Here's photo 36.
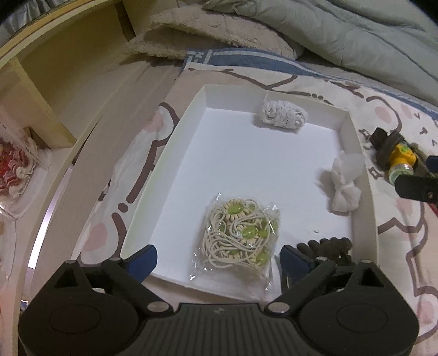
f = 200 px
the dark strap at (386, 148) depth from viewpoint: 24.9 cm
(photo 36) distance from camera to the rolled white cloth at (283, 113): 29.5 cm
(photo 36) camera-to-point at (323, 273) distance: 7.9 cm
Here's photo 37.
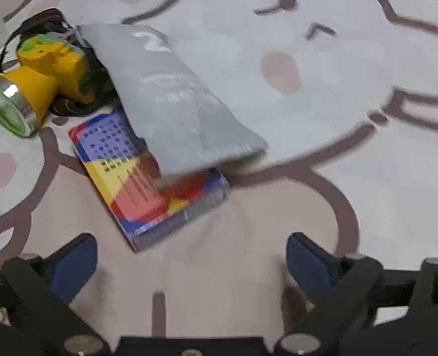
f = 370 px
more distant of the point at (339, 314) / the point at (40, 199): the point at (40, 199)
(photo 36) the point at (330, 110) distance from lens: 29.6 cm
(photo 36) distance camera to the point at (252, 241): 20.9 cm
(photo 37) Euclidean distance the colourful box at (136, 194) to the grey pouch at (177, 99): 5.4 cm
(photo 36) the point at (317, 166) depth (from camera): 28.5 cm
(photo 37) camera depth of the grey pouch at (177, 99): 19.3 cm
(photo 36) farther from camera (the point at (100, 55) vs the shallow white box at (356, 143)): the point at (100, 55)
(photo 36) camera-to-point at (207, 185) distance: 27.9 cm
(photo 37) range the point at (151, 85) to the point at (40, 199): 9.6 cm
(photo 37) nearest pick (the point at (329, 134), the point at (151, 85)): the point at (151, 85)
